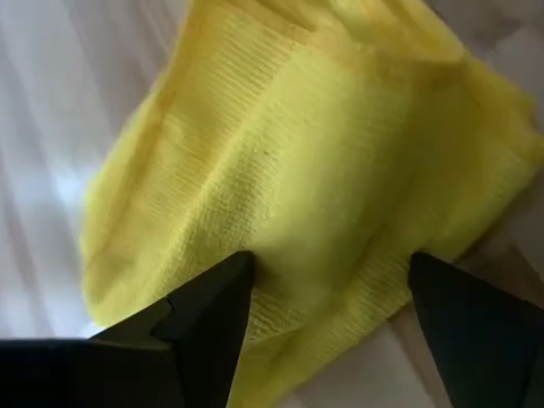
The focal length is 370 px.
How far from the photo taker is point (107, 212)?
144 mm

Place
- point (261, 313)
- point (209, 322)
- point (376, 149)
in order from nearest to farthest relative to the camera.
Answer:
1. point (209, 322)
2. point (376, 149)
3. point (261, 313)

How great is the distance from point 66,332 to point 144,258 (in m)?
0.082

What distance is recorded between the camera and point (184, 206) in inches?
5.16

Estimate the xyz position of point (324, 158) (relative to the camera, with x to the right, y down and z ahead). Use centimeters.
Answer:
(1.4, -1.2, 9.5)

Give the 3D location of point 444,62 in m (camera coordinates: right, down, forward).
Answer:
(0.042, -0.035, 0.086)

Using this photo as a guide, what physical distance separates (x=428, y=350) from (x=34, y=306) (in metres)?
0.198

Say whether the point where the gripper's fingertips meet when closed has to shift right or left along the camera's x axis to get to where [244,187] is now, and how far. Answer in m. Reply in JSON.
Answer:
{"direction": "left", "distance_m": 0.028}

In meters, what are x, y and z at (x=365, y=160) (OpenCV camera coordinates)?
(0.024, -0.011, 0.091)

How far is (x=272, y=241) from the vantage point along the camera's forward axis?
106mm

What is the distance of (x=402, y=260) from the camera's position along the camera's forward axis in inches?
3.87

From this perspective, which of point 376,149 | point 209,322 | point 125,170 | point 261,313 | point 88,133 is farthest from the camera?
point 88,133

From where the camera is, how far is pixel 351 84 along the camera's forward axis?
89 millimetres

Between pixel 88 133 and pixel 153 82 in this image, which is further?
pixel 88 133

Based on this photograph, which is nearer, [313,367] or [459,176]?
[459,176]

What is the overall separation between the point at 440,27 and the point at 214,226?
8.4 centimetres

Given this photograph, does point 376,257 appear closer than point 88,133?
Yes

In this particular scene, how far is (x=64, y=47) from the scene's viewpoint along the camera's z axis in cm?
18.9

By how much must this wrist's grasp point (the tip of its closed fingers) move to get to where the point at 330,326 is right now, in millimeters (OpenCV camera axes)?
(-3, 17, 0)

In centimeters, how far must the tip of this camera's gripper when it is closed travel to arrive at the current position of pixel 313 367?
3.2

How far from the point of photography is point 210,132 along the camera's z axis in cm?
12.5

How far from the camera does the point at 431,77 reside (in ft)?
0.281

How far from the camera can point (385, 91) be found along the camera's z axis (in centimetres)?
8.6

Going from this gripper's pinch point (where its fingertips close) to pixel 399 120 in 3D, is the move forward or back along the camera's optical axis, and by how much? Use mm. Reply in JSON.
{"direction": "back", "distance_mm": 20}

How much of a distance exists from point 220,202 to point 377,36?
6.4 cm

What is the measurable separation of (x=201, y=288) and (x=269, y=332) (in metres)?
0.042

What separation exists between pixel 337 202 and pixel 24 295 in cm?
19.4
